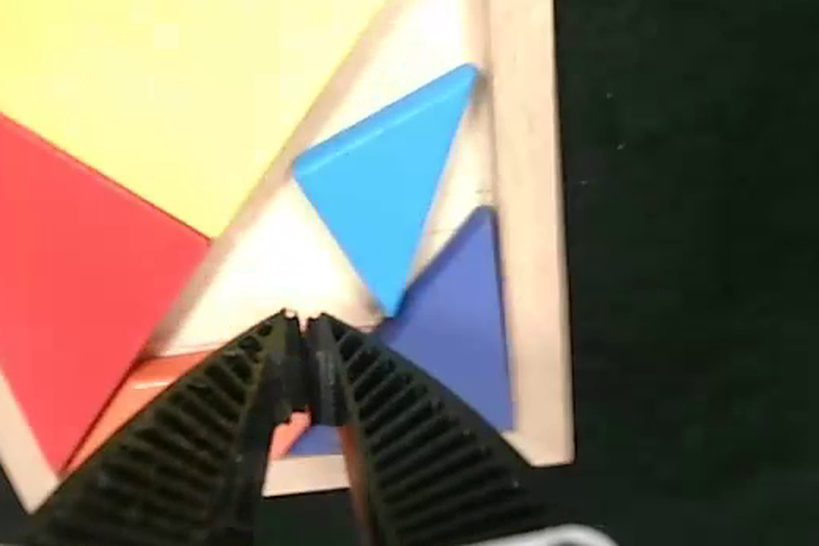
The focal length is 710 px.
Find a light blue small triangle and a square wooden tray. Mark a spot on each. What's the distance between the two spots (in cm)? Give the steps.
Light blue small triangle: at (378, 180), depth: about 12.5 cm
Square wooden tray: at (527, 186), depth: about 12.7 cm
Offset across the image: about 2.7 cm
Depth offset = 12.7 - 12.5 = 0.2 cm
Straight-line distance = sqrt(offset across the image^2 + depth offset^2) = sqrt(2.7^2 + 0.2^2) = 2.7 cm
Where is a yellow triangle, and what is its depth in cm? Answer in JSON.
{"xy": [165, 63], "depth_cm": 11.7}
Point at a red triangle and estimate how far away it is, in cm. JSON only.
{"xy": [10, 252], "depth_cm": 13.2}
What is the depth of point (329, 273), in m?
0.14
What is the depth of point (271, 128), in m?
0.12
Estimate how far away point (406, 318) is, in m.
0.14
